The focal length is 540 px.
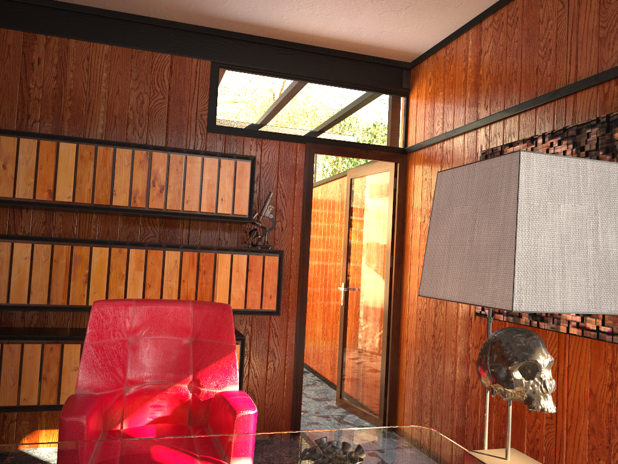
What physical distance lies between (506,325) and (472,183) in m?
1.81

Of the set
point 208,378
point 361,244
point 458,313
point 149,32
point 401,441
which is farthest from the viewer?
point 361,244

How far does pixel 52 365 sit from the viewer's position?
2775 mm

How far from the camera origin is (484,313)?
8.87 feet

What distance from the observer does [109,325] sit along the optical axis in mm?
2092

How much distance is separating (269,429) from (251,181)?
158 cm

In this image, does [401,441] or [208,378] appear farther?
[208,378]

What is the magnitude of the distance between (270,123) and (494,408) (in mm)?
2152

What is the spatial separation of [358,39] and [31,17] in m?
1.95

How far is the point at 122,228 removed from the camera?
3.20 metres

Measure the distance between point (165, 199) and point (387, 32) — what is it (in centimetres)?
169

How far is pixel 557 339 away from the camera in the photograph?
90.9 inches

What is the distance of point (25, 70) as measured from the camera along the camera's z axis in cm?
307

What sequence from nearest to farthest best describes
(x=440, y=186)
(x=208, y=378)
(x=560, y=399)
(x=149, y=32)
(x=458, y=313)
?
(x=440, y=186) < (x=208, y=378) < (x=560, y=399) < (x=458, y=313) < (x=149, y=32)

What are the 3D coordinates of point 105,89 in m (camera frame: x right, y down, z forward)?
(-1.22, -0.85, 3.19)

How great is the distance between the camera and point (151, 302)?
7.32ft

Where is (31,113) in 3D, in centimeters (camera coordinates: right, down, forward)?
(-159, -68, 307)

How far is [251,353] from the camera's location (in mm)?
3404

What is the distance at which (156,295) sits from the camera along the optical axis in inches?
116

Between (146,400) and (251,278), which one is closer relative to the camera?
(146,400)

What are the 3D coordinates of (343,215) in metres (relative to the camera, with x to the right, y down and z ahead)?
(0.32, -0.15, 4.91)

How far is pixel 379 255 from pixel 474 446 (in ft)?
4.90
